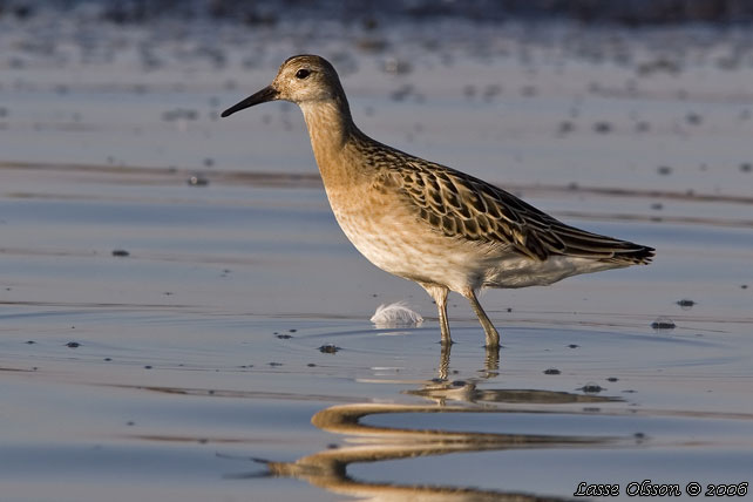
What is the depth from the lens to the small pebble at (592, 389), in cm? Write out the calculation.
Edges: (576, 389), (605, 389)
Real size parallel to the image plane ≈ 15.5 cm
Apparent size = 605 − 576 = 29 px
Focal length ≈ 1530 px
Distance from the camera = focal length × real size / apparent size = 1530 × 15.5 / 29 = 817.8 cm
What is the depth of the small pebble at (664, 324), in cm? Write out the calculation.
Edges: (650, 324), (675, 324)
Real size parallel to the image plane ≈ 16.0 cm
Apparent size = 675 − 650 = 25 px
Distance from the camera = focal length × real size / apparent size = 1530 × 16.0 / 25 = 979.2 cm
